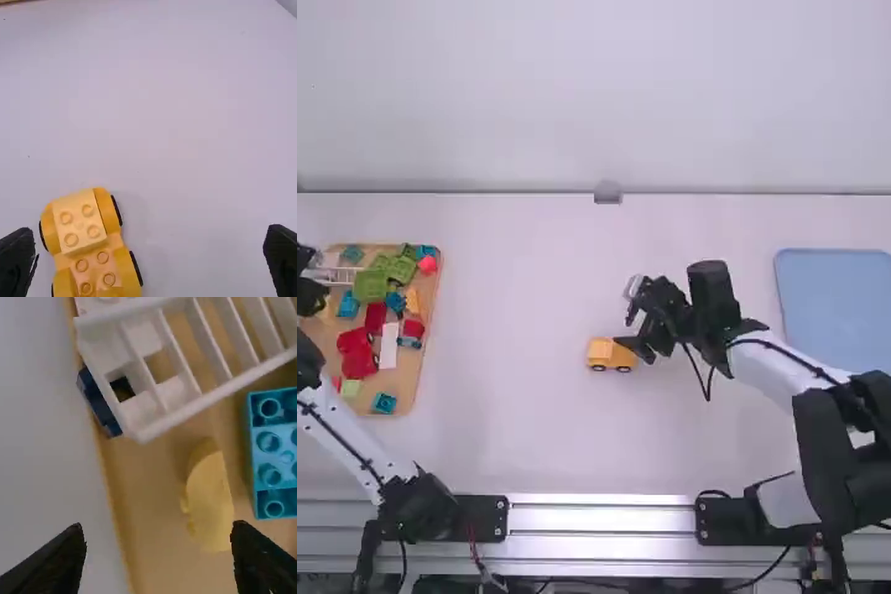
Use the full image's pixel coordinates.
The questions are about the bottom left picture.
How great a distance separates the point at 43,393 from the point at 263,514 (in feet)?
0.48

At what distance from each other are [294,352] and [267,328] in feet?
0.06

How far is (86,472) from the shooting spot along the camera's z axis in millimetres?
157

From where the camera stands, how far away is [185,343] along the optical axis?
0.13 m

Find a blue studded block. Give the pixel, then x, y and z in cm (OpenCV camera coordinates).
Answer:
(286,452), at (6.8, 0.4, 11.6)

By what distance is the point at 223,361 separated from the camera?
96 millimetres

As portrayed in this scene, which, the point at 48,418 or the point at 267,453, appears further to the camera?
the point at 48,418

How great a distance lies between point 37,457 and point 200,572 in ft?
0.43

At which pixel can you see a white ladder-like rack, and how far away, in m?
[179,391], 0.093 m

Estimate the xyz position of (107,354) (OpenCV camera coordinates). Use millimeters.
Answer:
(-15, -33, 90)

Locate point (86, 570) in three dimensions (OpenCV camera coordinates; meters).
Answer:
(-0.044, 0.090, 0.174)

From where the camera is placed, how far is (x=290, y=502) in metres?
0.12

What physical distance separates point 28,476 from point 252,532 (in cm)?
14.6

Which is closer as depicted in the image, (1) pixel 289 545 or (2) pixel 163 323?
(2) pixel 163 323

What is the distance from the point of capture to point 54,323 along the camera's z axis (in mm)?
141

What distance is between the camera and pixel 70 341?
5.56 inches

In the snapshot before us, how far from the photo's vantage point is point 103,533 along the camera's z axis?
16.4cm

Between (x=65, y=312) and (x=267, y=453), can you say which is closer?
(x=267, y=453)

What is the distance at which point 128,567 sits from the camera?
162 millimetres
